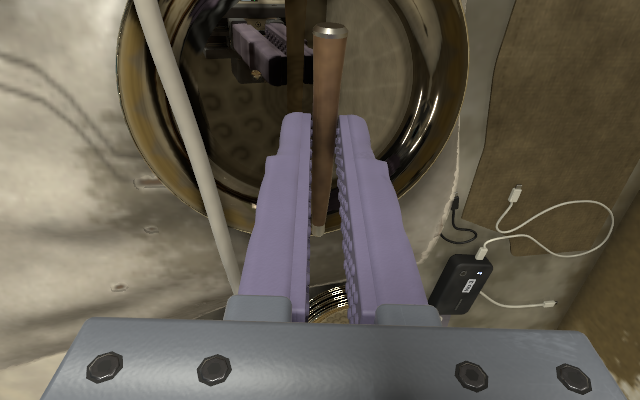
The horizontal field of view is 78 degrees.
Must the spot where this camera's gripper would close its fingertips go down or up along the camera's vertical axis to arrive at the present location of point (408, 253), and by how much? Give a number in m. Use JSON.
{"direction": "down", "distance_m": 0.041}

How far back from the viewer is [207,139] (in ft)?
0.67

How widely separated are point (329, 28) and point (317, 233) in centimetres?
9.2

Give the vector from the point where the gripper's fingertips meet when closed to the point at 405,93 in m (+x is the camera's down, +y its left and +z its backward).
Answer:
(-0.028, -0.043, -0.044)

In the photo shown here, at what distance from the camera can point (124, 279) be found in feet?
0.84

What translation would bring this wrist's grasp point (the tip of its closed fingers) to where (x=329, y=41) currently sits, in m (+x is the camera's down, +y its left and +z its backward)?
(-0.026, -0.002, 0.029)

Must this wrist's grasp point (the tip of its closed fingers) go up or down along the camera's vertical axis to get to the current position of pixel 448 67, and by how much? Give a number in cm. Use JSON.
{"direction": "up", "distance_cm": 3.7}

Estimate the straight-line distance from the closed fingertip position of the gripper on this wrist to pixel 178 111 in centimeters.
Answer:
6.4

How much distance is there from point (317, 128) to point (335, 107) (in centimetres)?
1.1

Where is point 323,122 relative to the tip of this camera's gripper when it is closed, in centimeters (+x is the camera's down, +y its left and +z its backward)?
(-0.2, 0.0, 1.1)

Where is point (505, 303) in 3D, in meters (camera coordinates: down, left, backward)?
(0.169, -0.304, -0.652)

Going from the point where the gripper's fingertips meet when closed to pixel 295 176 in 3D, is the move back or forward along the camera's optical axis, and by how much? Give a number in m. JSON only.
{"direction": "back", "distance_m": 0.047}

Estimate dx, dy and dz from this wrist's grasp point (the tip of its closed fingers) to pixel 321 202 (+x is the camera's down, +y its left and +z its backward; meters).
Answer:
(0.029, 0.001, -0.012)

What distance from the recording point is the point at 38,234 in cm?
23.1

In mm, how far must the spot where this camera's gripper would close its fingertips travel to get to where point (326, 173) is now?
17

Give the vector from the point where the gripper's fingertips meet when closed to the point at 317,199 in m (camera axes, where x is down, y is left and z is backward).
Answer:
(0.028, 0.003, -0.012)

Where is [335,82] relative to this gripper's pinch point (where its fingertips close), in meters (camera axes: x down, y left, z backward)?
(-0.015, -0.004, 0.019)

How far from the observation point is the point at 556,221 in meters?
0.56

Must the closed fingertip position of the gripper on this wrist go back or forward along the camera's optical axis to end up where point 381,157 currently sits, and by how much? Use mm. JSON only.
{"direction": "forward", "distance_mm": 63}
